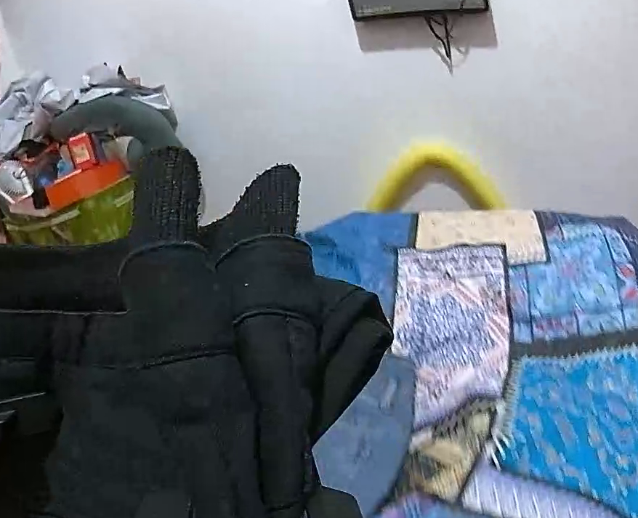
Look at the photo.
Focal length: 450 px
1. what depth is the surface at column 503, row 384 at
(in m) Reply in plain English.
Its depth is about 0.45 m.
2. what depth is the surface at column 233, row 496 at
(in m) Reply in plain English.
Its depth is about 0.10 m.
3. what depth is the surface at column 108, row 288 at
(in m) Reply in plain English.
Its depth is about 0.19 m.
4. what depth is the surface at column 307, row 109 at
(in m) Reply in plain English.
Its depth is about 1.44 m.
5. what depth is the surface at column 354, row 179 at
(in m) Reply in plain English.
Its depth is about 1.50 m.
